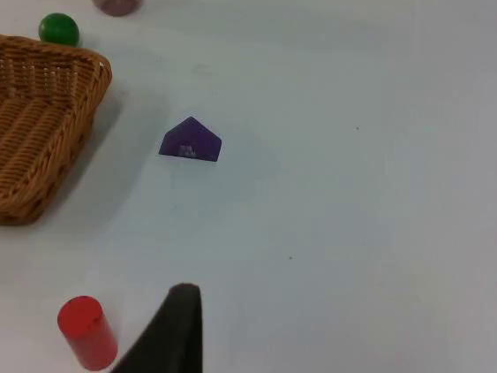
The true length of the purple block, not its pixel size, is five centimetres.
The direct distance between the basket located at x=94, y=81 and the purple block located at x=191, y=140 works out to ten centimetres.
